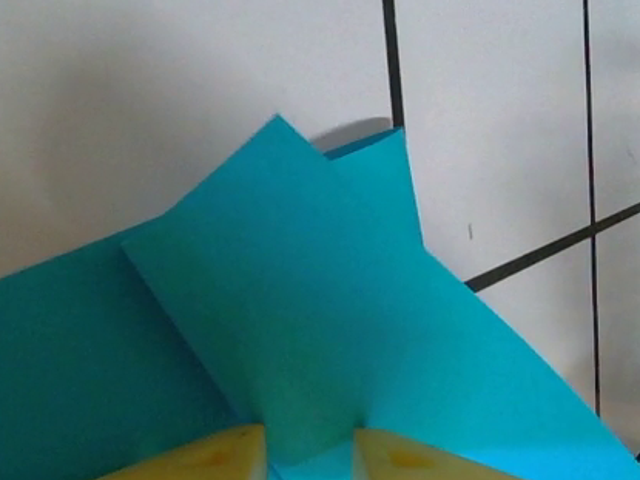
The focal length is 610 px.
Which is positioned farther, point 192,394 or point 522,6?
point 522,6

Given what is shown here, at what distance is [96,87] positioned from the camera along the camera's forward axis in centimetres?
7.8

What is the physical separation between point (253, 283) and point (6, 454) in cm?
4.0

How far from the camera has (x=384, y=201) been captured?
119 millimetres

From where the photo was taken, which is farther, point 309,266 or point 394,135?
point 394,135

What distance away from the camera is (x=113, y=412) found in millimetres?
80

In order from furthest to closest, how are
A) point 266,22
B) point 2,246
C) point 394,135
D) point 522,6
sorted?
1. point 522,6
2. point 394,135
3. point 266,22
4. point 2,246

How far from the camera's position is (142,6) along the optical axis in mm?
82

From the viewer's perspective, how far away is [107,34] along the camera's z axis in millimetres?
79

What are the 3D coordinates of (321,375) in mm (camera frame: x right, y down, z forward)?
(0, 22, 99)

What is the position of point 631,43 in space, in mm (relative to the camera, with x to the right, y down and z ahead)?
(112, -70, 221)

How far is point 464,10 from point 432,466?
105 mm

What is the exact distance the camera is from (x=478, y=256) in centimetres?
15.0

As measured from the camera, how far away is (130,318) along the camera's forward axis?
8.2cm

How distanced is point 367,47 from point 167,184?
52mm

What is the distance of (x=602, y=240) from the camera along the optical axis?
207 millimetres

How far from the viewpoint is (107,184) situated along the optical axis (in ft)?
0.263

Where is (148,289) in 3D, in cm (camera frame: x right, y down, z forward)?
(-2.4, 0.7, 8.4)

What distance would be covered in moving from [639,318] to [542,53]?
125 mm

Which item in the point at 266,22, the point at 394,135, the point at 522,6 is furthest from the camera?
the point at 522,6

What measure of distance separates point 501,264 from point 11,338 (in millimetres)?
121

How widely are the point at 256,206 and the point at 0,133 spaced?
0.038m

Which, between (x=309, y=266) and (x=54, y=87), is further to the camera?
(x=309, y=266)
